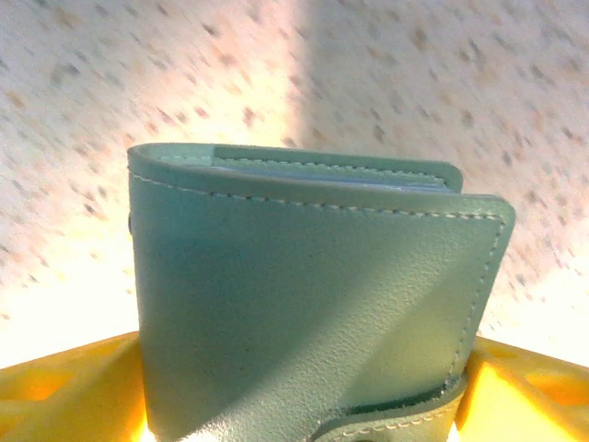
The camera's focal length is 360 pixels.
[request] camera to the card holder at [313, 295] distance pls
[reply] 6 cm
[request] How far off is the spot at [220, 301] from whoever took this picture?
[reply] 6 cm
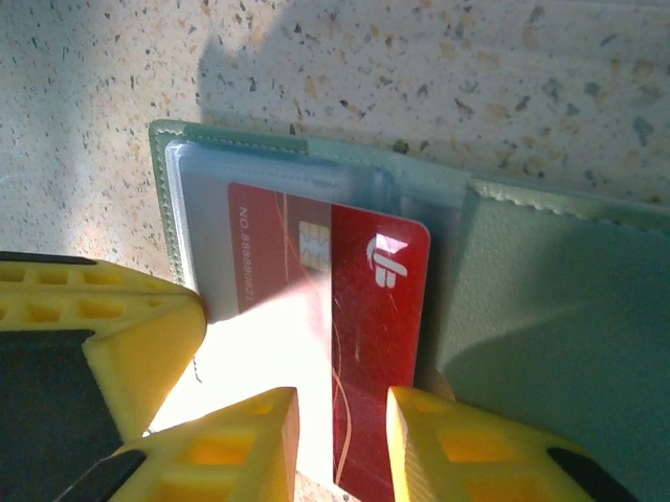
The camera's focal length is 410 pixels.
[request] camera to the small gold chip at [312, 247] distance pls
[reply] 9 cm
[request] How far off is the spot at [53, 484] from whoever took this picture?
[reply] 10 cm
